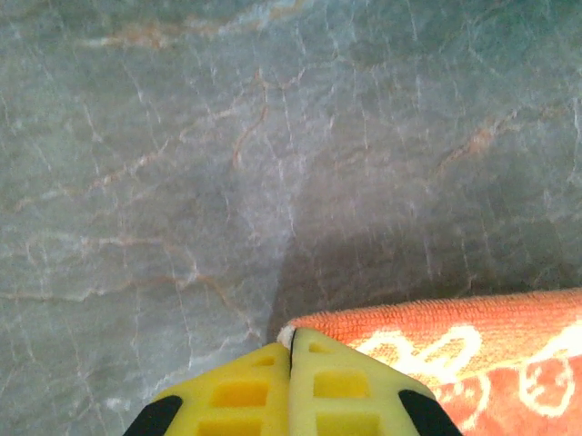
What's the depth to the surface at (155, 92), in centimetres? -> 14.6 cm
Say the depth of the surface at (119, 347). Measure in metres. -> 0.151 m
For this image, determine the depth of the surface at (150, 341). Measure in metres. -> 0.153 m
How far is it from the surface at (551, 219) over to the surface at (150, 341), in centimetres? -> 21.5 cm
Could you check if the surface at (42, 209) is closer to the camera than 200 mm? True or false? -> true
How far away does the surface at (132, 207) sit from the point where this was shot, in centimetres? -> 14.8 cm
